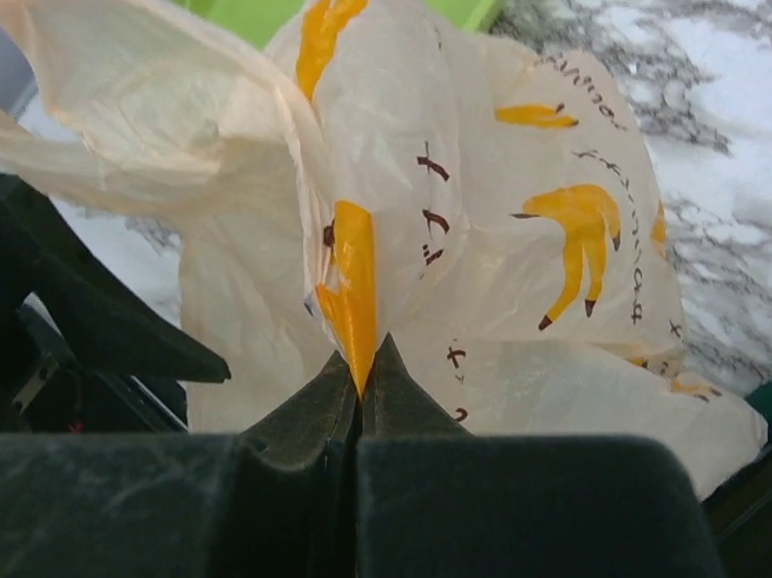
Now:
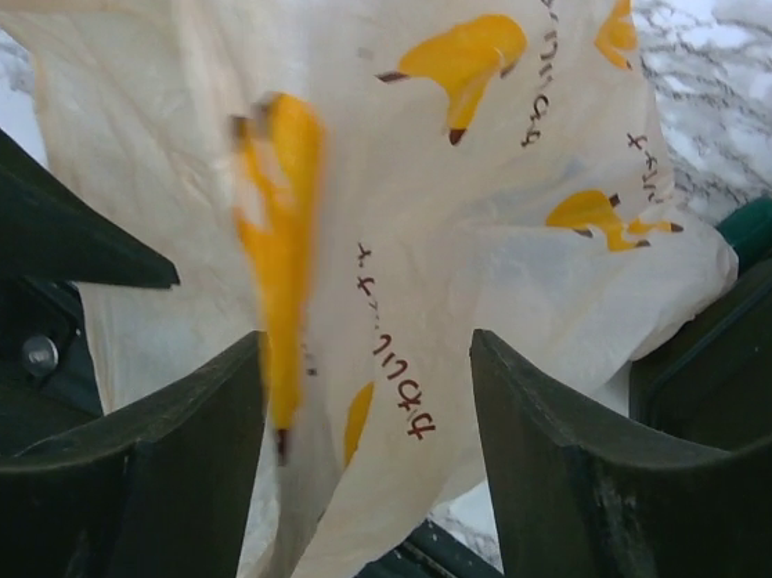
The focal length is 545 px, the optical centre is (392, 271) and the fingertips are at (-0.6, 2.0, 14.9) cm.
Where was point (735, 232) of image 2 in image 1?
[762, 405]
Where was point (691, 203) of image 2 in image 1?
[719, 375]
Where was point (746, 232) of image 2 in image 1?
out of view
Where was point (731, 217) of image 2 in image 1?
[757, 391]
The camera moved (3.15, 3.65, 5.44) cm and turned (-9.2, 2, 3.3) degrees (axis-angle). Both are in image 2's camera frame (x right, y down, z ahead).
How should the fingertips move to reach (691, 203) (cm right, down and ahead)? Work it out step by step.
Match in image 1: (719, 375)
Lens distortion: small
Corrected for the turn = (719, 375) rotated by (9.2, -2, -3.3) degrees = (692, 267)
Disparity in y = 267 - 203 = 64 px
Pixels from centre = 267 - 271 = -4 px
Depth = (focal length * move down - pixels from centre * move ahead) / disparity = (545 * 3.65 - (-4) * 5.44) / 64 = (1989.25 - (-21.76)) / 64 = 2011.01 / 64 = 31.4 cm
Right of the camera ~ 17.4 cm
Down from the camera ~ -3.9 cm
Offset = (right, down, depth) - fingertips = (17.4, -3.9, 31.4) - (-0.6, 2.0, 14.9) = (18.0, -5.9, 16.5) cm
Would closing now pinch that exact spot? no
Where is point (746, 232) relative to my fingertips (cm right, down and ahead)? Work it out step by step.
Match in image 1: out of view, so can't triangulate
Estimated depth ~ 27.7 cm
Right of the camera ~ 18.2 cm
Down from the camera ~ -2.0 cm
Offset = (right, down, depth) - fingertips = (18.2, -2.0, 27.7) - (-0.6, 2.0, 14.9) = (18.8, -4.0, 12.8) cm
Would closing now pinch that exact spot? no
